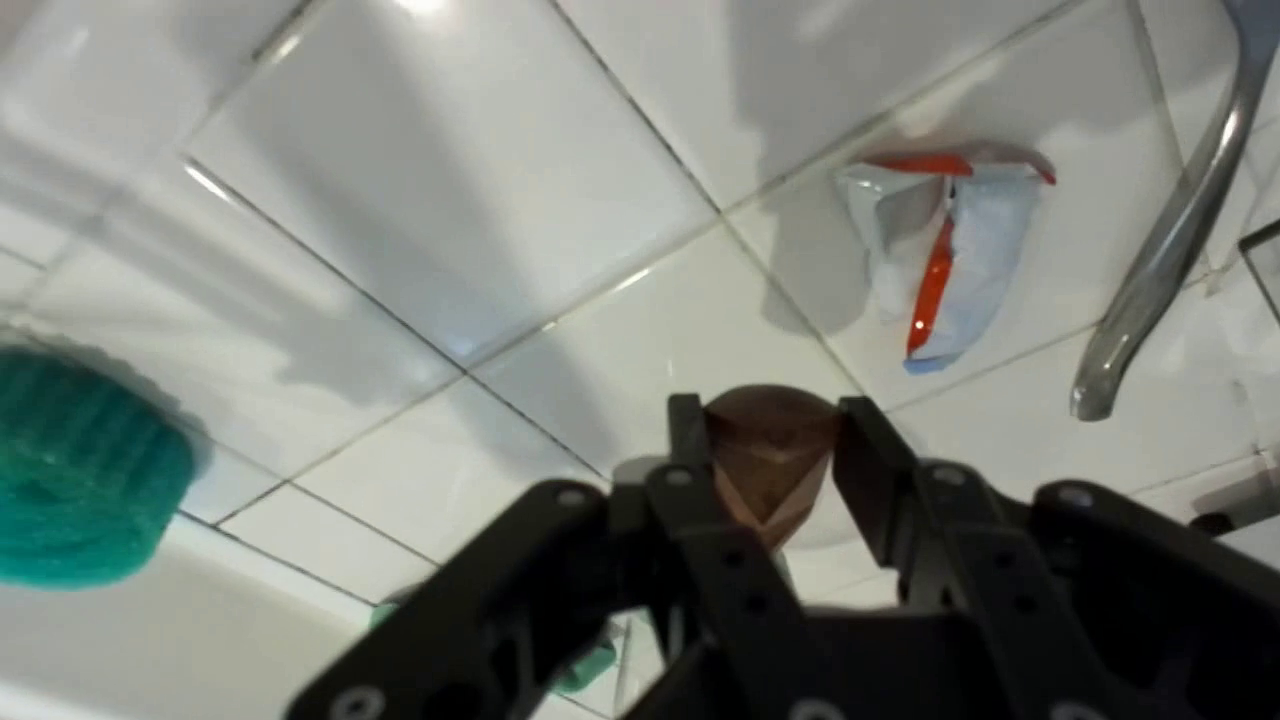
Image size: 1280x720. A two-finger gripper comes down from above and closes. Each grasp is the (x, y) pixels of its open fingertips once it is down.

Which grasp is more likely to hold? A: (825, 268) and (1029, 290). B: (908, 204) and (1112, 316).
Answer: A

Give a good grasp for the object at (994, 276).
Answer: [[812, 226], [1032, 288]]

